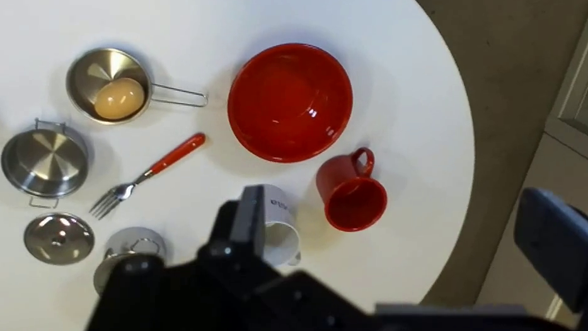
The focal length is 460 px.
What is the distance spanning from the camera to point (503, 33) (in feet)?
4.187

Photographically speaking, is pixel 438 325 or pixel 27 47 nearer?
pixel 438 325

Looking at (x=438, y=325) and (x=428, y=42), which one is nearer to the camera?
(x=438, y=325)

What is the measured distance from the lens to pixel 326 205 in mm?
638

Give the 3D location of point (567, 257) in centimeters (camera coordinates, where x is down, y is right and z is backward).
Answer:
(2.6, 7.7, -13.0)

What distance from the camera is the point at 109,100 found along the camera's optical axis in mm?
565

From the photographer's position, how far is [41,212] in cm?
66.0

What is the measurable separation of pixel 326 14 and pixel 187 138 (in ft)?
0.824

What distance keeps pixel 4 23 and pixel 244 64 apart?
282mm

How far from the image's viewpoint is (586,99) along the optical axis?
1292 mm

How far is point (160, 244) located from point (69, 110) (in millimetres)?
236

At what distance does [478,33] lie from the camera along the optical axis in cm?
126.4

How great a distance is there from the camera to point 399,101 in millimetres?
671

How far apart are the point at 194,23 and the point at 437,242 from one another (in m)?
0.544

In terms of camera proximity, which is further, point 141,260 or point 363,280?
point 363,280

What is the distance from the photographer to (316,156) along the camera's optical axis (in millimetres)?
631

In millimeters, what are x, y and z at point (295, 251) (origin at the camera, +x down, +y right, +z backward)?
(121, 3, -655)

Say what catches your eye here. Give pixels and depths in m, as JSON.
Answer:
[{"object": "lid", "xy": [58, 238], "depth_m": 0.678}, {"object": "red mug", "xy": [351, 195], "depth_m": 0.675}, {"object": "egg", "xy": [120, 99], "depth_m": 0.564}, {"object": "red bowl", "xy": [288, 103], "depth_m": 0.637}, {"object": "white mug", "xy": [280, 220], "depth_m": 0.629}, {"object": "open pot", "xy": [46, 161], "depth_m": 0.618}]
